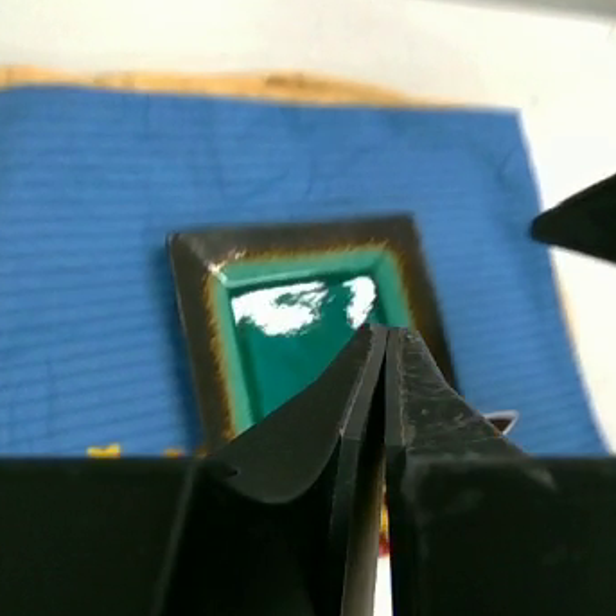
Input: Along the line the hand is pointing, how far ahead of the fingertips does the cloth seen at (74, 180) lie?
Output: approximately 26.2 cm
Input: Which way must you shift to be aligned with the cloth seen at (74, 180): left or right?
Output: left
